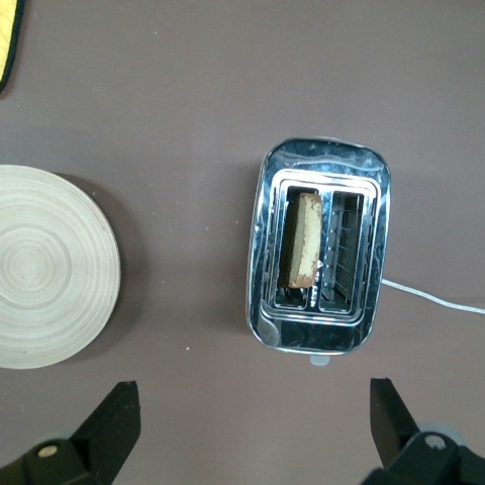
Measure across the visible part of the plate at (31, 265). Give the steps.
True size: about 29.5 cm
Edges: (38, 170), (38, 367)
Apparent size = 367 - 170 = 197 px
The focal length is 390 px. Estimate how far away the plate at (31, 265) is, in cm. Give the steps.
Distance = focal length * true size / apparent size = 390 * 29.5 / 197 = 58.4 cm
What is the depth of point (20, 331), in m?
0.593
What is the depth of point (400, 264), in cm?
62.7
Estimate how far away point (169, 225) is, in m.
0.610
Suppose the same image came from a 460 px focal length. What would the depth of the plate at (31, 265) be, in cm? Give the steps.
Distance = focal length * true size / apparent size = 460 * 29.5 / 197 = 68.9 cm
